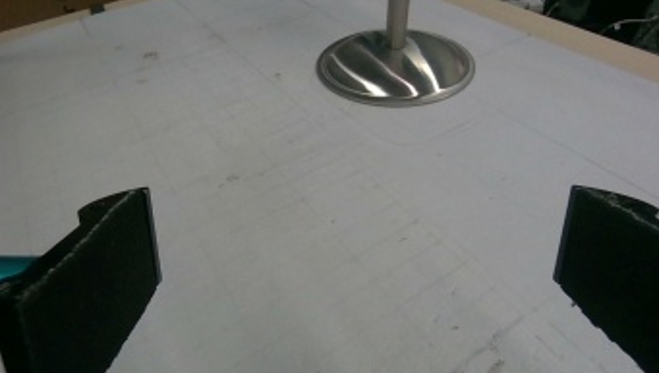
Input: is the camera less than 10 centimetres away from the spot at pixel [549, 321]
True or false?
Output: False.
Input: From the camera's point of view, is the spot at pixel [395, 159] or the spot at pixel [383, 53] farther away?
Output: The spot at pixel [383, 53].
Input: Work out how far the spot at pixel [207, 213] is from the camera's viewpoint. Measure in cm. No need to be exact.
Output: 27 centimetres.
